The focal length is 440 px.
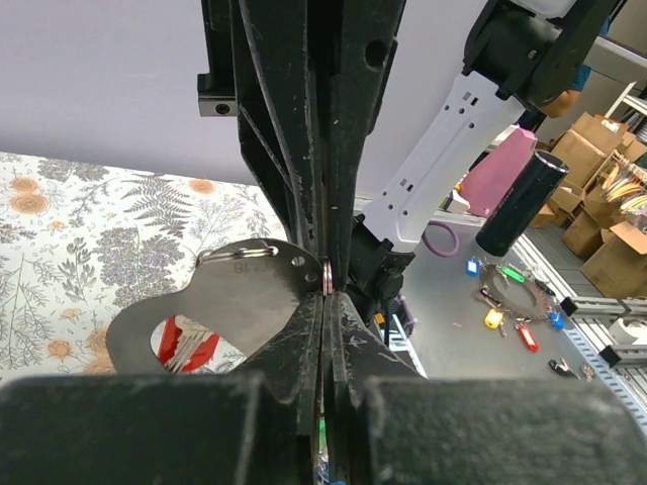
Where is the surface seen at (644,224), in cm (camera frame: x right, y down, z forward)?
(201.0, -11.1, 264.2)

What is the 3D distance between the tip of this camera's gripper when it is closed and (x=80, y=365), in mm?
376

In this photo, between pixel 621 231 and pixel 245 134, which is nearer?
pixel 245 134

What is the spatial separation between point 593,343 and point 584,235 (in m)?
2.681

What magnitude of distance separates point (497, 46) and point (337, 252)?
354mm

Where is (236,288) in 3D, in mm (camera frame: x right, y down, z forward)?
(-27, 15, 138)

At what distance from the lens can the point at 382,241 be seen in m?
0.481

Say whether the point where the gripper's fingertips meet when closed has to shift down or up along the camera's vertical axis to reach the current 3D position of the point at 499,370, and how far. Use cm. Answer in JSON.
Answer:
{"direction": "down", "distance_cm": 16.3}

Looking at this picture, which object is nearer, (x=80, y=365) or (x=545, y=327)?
(x=80, y=365)

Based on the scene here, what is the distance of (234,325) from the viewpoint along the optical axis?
0.142m

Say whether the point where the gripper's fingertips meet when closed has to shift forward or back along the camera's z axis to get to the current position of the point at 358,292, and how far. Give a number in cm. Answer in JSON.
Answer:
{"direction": "forward", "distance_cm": 37.2}

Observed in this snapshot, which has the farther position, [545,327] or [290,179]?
[545,327]

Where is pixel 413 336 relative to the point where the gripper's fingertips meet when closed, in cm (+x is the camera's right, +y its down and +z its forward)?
(12.6, 11.3, 46.0)

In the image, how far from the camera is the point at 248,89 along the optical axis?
163 mm

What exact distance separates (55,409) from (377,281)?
472 millimetres

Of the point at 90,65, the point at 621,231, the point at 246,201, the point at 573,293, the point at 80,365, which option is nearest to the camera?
the point at 80,365

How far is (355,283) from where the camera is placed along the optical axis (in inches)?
20.25

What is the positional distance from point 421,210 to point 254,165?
0.316m

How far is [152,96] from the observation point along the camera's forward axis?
2.143 ft

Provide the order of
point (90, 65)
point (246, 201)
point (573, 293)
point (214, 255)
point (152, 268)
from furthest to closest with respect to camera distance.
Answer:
point (573, 293)
point (246, 201)
point (90, 65)
point (152, 268)
point (214, 255)

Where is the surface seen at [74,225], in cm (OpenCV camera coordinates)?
(-31.6, -2.1, 55.7)

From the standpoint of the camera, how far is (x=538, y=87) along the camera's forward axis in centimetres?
38.6

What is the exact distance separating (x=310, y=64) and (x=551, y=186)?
0.752 meters

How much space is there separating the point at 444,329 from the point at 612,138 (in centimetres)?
344.8

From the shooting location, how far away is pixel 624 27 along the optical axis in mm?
3315

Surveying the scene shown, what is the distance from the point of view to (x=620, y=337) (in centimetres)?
78.0

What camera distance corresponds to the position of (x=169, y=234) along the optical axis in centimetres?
60.2
